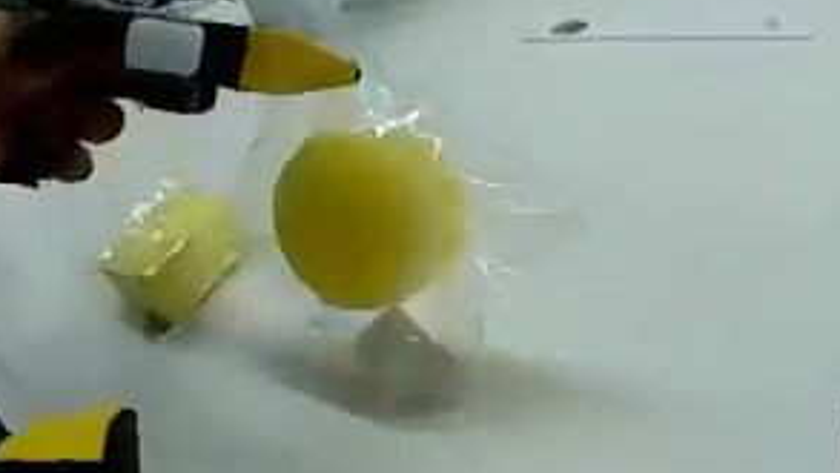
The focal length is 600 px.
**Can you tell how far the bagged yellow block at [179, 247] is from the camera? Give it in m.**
0.334m

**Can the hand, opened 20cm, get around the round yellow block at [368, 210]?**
yes

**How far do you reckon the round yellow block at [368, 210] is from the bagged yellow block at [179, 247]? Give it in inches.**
6.9in

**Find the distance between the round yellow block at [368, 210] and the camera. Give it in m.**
0.241m

